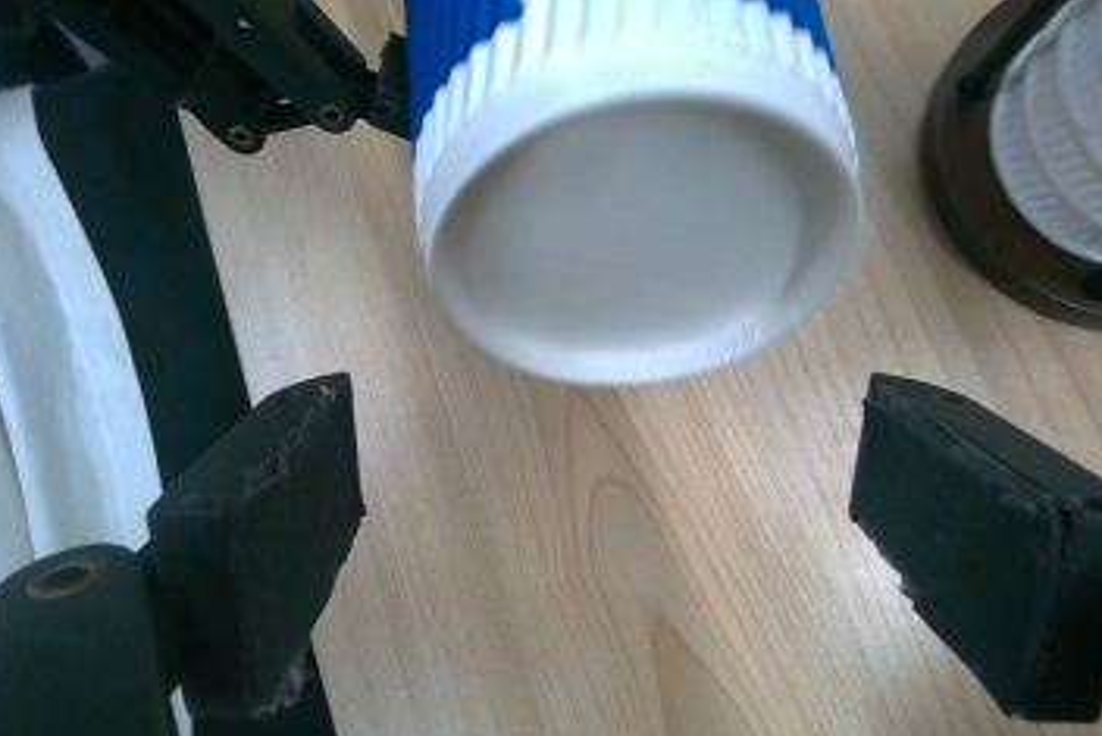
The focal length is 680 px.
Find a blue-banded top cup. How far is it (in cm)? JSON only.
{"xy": [637, 192], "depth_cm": 8.7}
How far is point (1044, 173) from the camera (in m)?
0.175
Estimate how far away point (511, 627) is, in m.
0.203
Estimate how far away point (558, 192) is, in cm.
8.6
